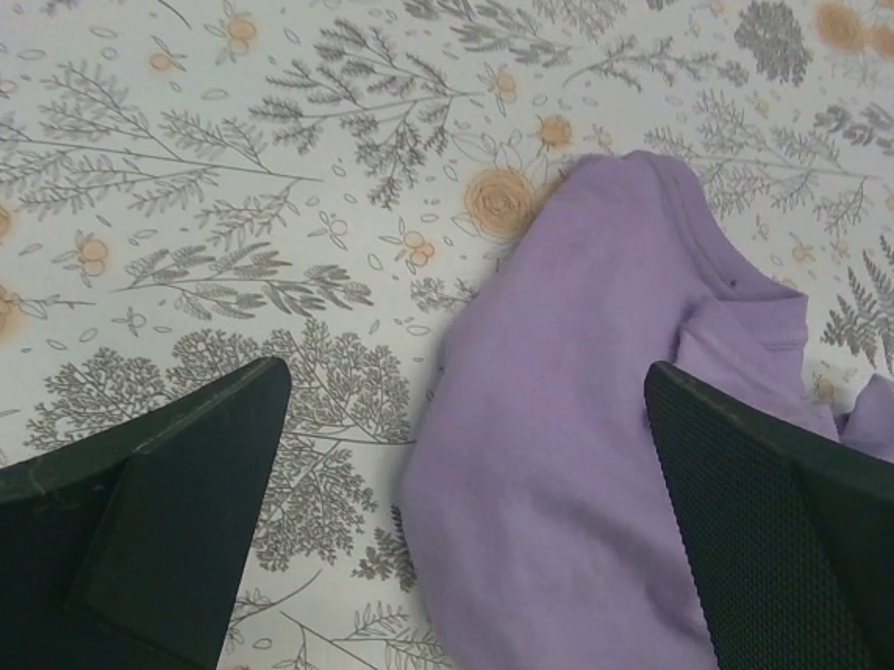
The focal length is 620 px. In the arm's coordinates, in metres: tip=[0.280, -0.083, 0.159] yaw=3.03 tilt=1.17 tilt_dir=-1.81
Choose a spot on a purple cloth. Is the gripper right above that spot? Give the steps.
Purple cloth: at (544, 541)
Where the gripper would land: (378, 419)
Gap right in the image ≈ 0.063 m
Gap up in the image ≈ -0.050 m
Image right, in the arm's axes = (cos(yaw), sin(yaw)) = (cos(3.03), sin(3.03)) = (-0.994, 0.111)
Image up, in the arm's axes = (-sin(yaw), cos(yaw)) = (-0.111, -0.994)
Move = gap right * image right + gap up * image up = 0.063 * (-0.994, 0.111) + (-0.050) * (-0.111, -0.994) = (-0.057, 0.057) m
New position = tip + move = (0.280, -0.083) + (-0.057, 0.057) = (0.223, -0.026) m
Distance to move = sqrt((-0.057)^2 + 0.057^2) = 0.081 m
Lined up (within 0.02 m)? 0.081 >= 0.02, so no
